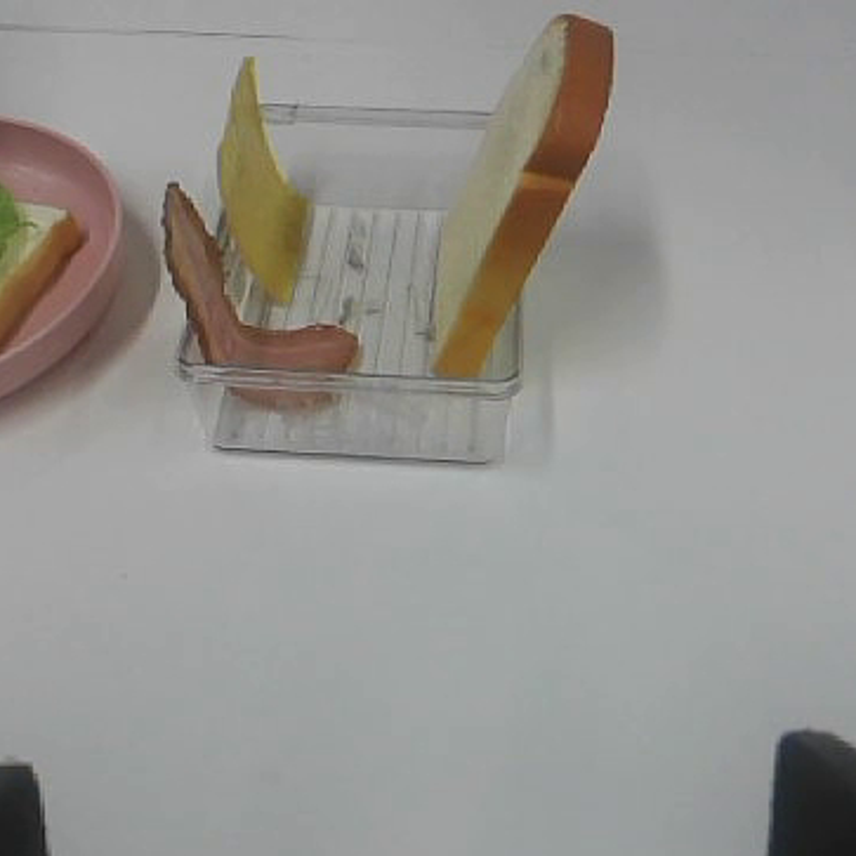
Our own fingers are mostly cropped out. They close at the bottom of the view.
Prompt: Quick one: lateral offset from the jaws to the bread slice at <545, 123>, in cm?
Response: right 6.2 cm

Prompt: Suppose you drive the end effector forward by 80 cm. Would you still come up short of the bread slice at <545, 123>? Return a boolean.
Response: false

